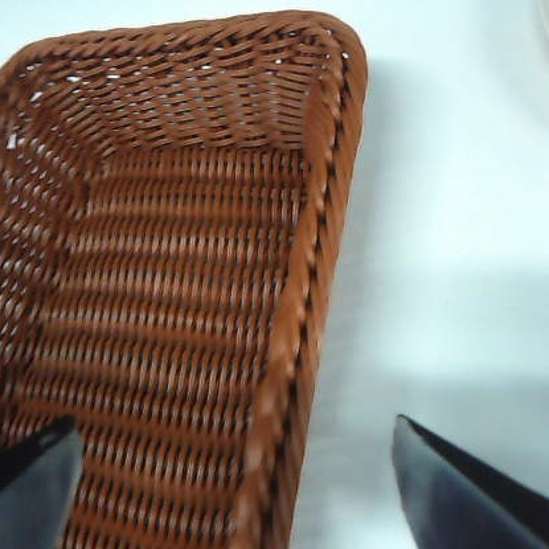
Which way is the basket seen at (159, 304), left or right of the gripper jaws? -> left
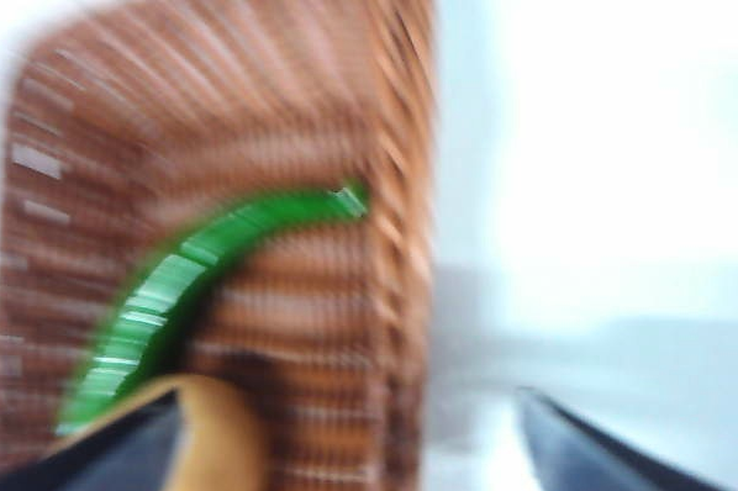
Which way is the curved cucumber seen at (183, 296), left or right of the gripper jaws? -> left
